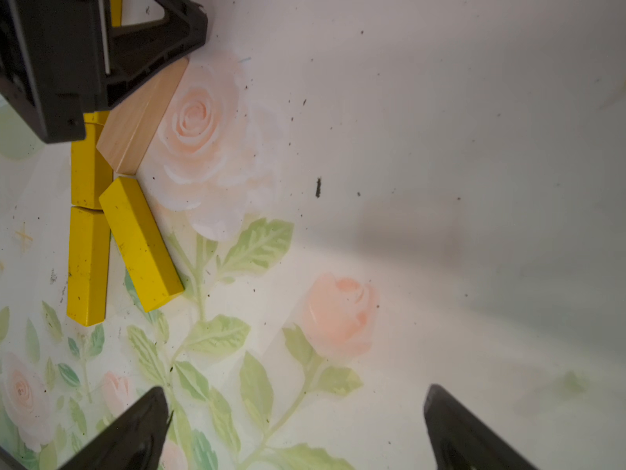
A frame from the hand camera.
Please estimate the real-world length of the shorter yellow block at (x=130, y=219), taking its longest visible dimension.
A: 21.8 cm B: 6.0 cm C: 14.2 cm D: 9.3 cm
D

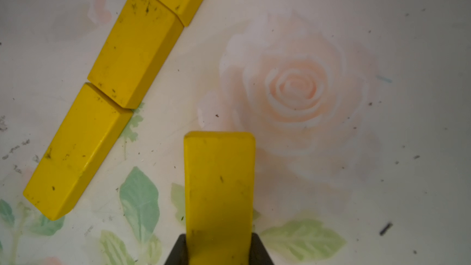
Please estimate the real-world length of the separate yellow block at (x=146, y=30), taking its longest visible dimension.
A: 6.2 cm B: 12.7 cm C: 3.0 cm
A

